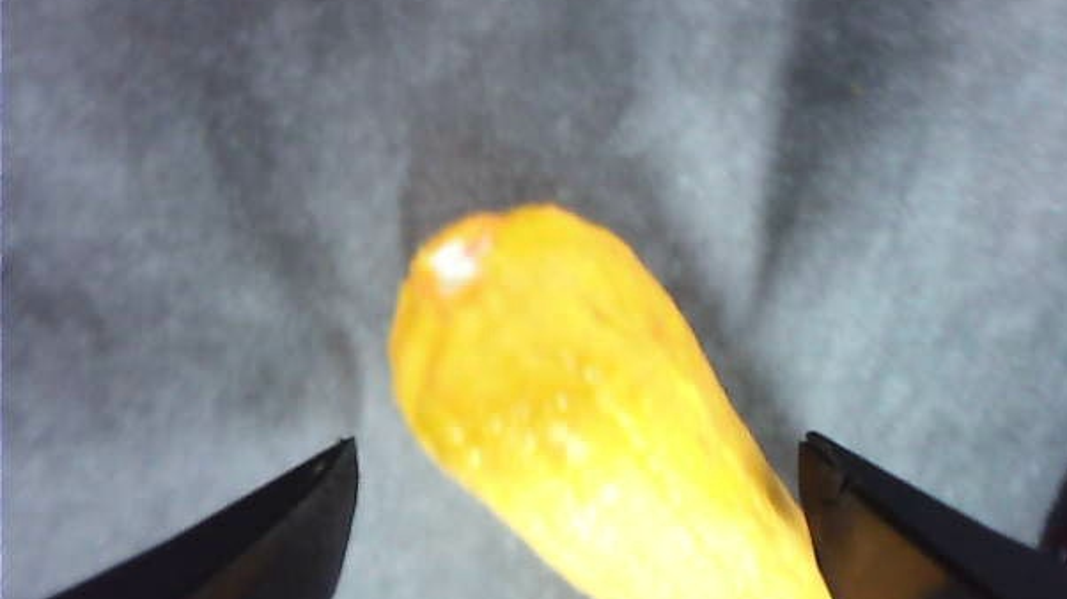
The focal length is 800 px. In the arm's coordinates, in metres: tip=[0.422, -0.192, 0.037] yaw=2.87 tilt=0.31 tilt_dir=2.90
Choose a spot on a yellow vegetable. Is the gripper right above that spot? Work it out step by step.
Yellow vegetable: pixel (603, 532)
Where the gripper would land: (580, 463)
Offset right in the picture ≈ -0.001 m
Offset up in the picture ≈ -0.003 m
Picture right, in the arm's axes = (cos(yaw), sin(yaw)) = (cos(2.87), sin(2.87)) = (-0.963, 0.268)
Picture up, in the arm's axes = (-sin(yaw), cos(yaw)) = (-0.268, -0.963)
Move = offset right · picture right + offset up · picture up = -0.001 · (-0.963, 0.268) + (-0.003) · (-0.268, -0.963) = (0.002, 0.003) m
Target = tip + move = (0.422, -0.192) + (0.002, 0.003) = (0.424, -0.189) m
Length of the move = √(0.002² + 0.003²) = 0.004 m
Lined up (within 0.02 m)? 0.004 < 0.02, so yes
